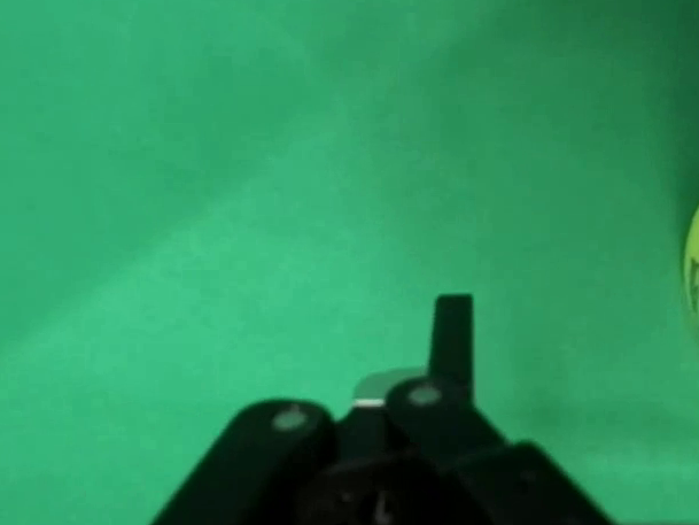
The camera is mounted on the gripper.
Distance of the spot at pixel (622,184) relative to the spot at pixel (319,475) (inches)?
Around 5.3 in.
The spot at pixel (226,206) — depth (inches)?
Around 9.4 in.
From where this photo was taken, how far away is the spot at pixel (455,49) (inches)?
Around 8.4 in.
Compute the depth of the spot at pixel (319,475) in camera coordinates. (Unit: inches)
Around 4.4 in.
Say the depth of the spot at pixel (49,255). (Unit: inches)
Around 10.1 in.
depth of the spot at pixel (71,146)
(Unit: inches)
Around 9.7 in.
